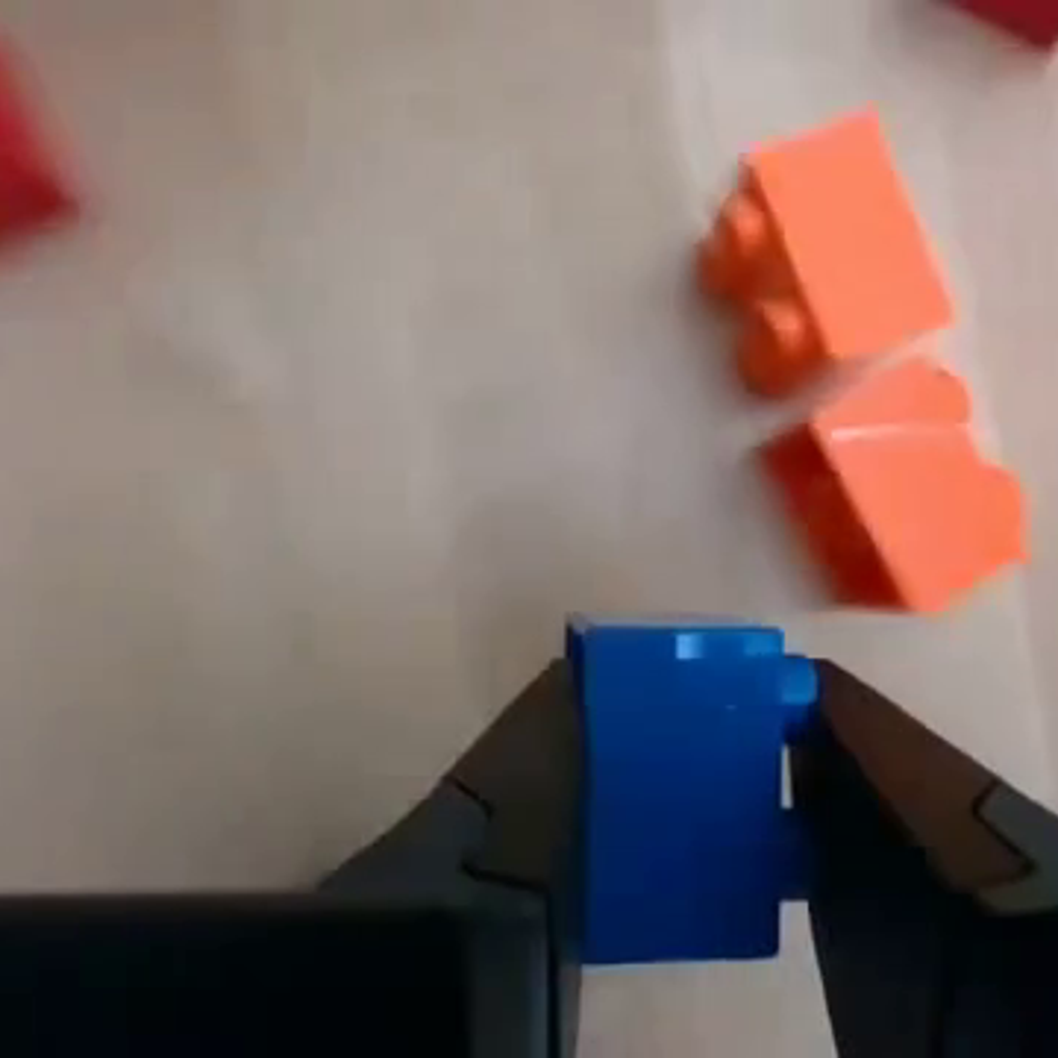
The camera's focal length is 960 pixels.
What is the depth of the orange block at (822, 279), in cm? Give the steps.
Physical size ≈ 3.2 cm
Edges: (769, 145), (853, 358)
Size in the image = √((853 - 769)² + (358 - 145)²) = 229 px
Distance = focal length × physical size / size in the image = 960 × 3.2 / 229 = 13.4 cm
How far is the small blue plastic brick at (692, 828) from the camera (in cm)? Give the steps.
Physical size ≈ 3.1 cm
Edges: (692, 624), (692, 959)
Size in the image = 959 - 624 = 335 px
Distance = focal length × physical size / size in the image = 960 × 3.1 / 335 = 8.9 cm
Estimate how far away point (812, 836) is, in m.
0.090
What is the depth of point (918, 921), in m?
0.068
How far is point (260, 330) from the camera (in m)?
0.154
